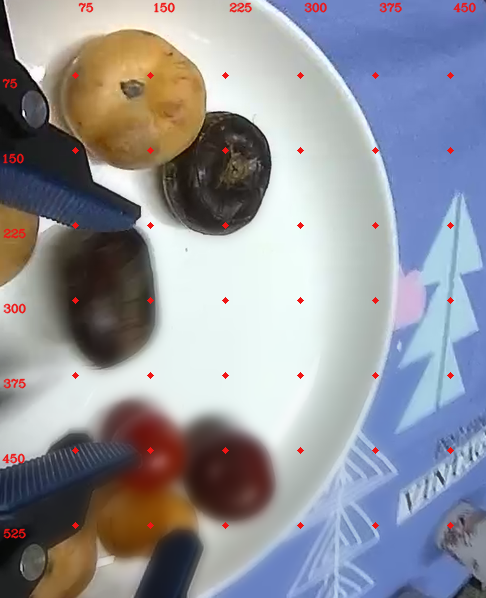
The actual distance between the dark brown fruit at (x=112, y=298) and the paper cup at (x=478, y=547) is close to 42.0 centimetres.
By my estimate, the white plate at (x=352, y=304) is 22.5 centimetres from the camera.
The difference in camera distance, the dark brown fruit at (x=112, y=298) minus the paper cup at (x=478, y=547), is -24.8 centimetres.
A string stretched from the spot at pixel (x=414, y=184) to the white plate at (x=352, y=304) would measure 9.9 centimetres.
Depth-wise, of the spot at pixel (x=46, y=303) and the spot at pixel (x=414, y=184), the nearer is the spot at pixel (x=46, y=303).
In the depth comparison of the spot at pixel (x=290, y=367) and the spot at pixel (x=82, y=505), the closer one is the spot at pixel (x=82, y=505).
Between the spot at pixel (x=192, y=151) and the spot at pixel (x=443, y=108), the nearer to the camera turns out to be the spot at pixel (x=192, y=151).
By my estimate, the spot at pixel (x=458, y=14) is 27.0 centimetres from the camera.
